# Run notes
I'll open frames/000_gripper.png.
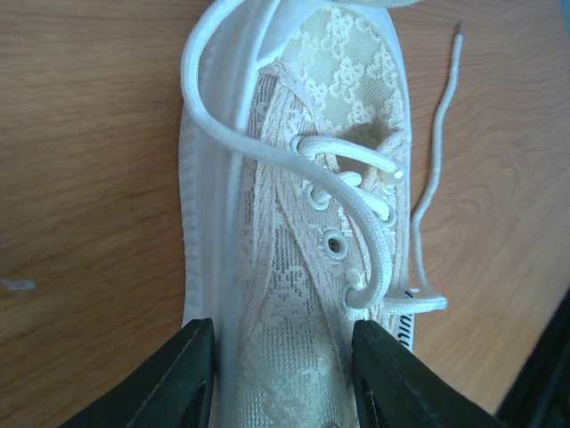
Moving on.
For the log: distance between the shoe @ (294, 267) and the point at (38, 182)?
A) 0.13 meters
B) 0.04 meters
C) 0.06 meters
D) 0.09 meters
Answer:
D)
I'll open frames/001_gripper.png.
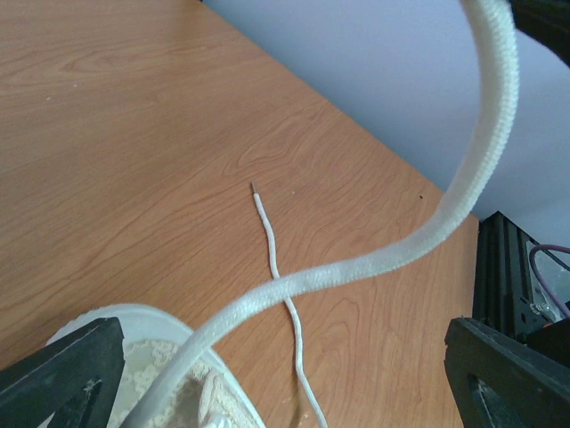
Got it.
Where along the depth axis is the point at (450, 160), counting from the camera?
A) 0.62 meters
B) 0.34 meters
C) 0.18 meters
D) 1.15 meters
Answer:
A)
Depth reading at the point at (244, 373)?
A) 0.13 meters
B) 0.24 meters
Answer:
B)
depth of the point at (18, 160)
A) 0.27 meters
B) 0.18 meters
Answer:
A)
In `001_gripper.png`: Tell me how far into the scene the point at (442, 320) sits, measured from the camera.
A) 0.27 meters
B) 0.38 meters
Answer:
B)
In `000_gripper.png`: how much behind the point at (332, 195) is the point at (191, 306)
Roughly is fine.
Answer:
0.03 meters
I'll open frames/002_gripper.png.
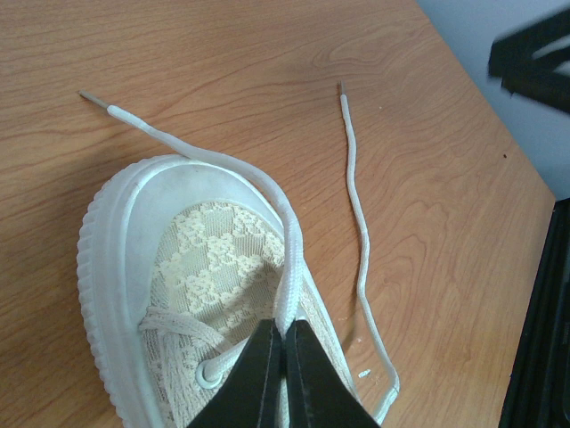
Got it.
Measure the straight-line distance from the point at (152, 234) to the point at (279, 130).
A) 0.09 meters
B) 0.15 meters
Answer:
B)
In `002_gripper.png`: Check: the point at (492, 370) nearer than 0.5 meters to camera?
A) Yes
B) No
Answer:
A)
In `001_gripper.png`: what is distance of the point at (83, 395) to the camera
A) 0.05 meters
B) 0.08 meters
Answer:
B)
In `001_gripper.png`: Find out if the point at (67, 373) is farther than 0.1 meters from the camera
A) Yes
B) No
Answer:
B)
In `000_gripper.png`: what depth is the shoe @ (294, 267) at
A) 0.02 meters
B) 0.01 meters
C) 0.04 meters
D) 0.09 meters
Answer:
D)
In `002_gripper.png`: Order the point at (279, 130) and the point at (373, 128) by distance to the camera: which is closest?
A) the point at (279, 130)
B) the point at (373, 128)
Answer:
A)
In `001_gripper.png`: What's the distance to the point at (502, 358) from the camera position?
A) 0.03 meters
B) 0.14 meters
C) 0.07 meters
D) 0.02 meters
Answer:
C)
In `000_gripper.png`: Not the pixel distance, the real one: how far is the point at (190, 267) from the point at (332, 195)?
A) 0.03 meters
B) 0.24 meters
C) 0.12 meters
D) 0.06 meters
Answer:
D)
